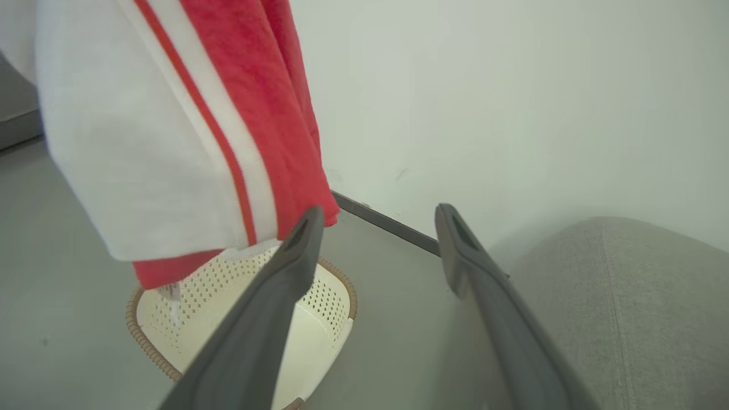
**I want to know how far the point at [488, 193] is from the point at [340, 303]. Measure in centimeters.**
around 33.5 centimeters

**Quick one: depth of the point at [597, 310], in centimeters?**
around 28.9 centimeters

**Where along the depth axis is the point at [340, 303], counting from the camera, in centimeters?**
around 46.3 centimeters

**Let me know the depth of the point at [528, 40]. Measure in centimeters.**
around 36.9 centimeters

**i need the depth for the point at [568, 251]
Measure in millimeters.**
around 396 millimeters

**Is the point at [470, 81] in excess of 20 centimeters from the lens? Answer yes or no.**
yes

